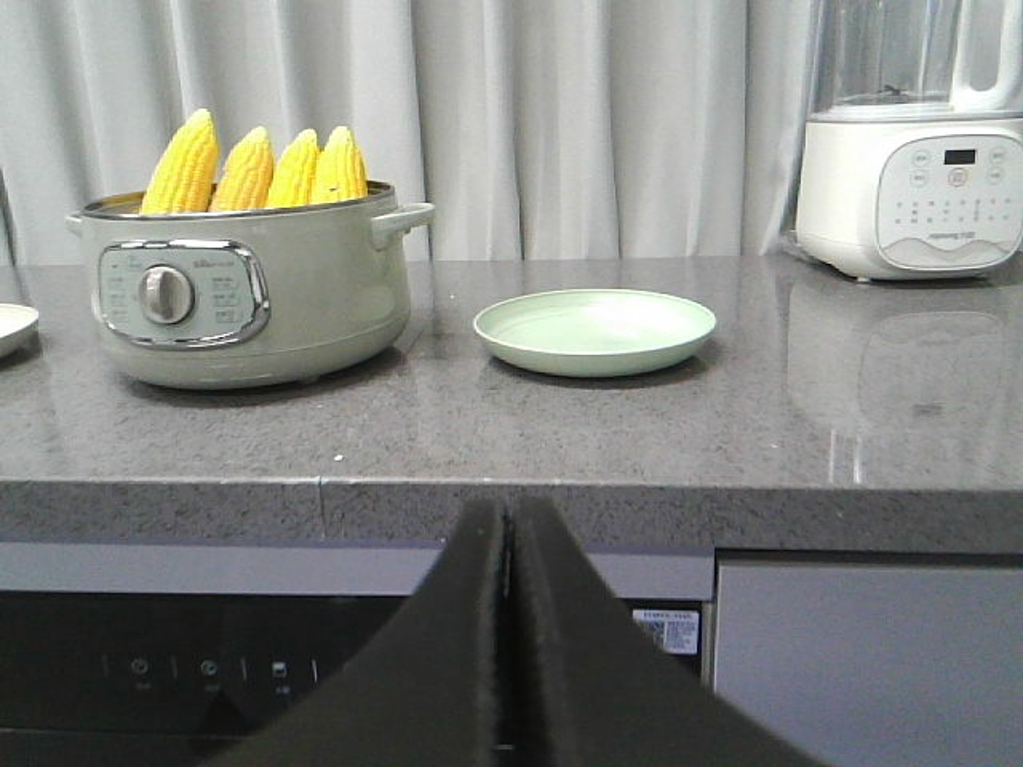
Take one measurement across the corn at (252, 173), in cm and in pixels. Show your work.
Real span ≈ 4.1 cm
Edge pixels: (224, 165), (272, 179)
Apparent span = √((272 − 224)² + (179 − 165)²) = 50 px
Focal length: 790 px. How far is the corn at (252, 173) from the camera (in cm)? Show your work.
Depth = focal length × real span ÷ apparent span = 790 × 4.1 ÷ 50 = 64.8 cm
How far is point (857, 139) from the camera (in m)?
0.775
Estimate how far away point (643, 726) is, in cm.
6.2
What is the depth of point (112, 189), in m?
1.055
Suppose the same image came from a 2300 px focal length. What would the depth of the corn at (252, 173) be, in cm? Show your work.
Depth = focal length × real span ÷ apparent span = 2300 × 4.1 ÷ 50 = 188.6 cm
